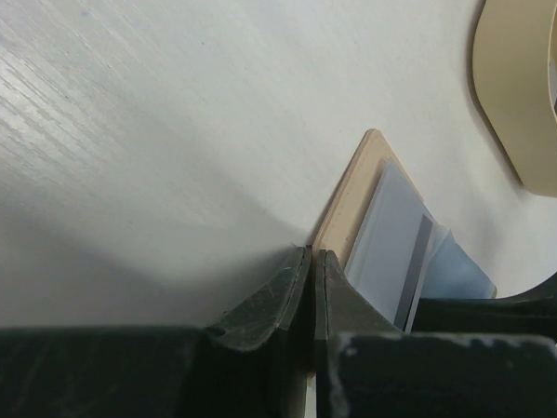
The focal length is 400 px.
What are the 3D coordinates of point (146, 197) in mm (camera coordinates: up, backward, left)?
(3, -112, 35)

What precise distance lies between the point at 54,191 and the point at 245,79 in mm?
61

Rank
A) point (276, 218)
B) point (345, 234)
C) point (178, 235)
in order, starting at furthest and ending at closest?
1. point (345, 234)
2. point (276, 218)
3. point (178, 235)

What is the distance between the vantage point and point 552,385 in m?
0.029

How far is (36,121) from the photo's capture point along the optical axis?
0.095 metres

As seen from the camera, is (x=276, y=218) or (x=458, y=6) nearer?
(x=276, y=218)

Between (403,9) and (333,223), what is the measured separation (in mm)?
100

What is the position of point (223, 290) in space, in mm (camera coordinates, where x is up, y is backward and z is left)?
(-26, -132, 17)

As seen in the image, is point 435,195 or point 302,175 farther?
point 435,195

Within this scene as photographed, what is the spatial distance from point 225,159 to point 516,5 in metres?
0.178

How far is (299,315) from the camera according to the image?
9.7 cm

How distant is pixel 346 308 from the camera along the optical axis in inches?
3.45

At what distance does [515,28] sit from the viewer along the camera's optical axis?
0.190m

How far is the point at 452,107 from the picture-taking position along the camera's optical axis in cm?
21.2

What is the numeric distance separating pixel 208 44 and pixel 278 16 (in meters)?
0.028

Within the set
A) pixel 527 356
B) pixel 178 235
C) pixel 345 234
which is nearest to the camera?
pixel 527 356

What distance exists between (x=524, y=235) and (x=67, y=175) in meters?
0.349

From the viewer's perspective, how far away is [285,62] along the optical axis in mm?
135

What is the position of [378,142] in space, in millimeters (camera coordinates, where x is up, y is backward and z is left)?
(29, -172, -44)

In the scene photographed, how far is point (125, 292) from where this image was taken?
11.2cm

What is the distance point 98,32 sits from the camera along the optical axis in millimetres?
99

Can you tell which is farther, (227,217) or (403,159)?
(403,159)
